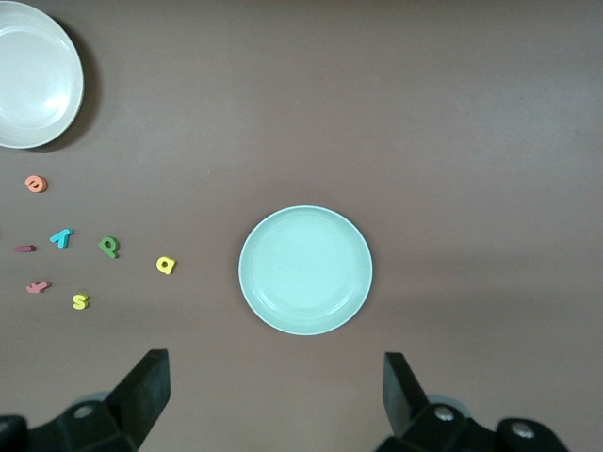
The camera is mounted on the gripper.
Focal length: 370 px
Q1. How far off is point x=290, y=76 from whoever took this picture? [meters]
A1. 0.53 meters

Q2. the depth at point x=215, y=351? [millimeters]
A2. 590 millimeters

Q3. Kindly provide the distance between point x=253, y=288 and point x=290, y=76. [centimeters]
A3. 32 centimeters

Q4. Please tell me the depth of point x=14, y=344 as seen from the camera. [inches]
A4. 23 inches

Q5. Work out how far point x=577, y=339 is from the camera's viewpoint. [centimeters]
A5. 57 centimeters

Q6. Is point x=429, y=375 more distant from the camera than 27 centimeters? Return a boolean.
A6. true

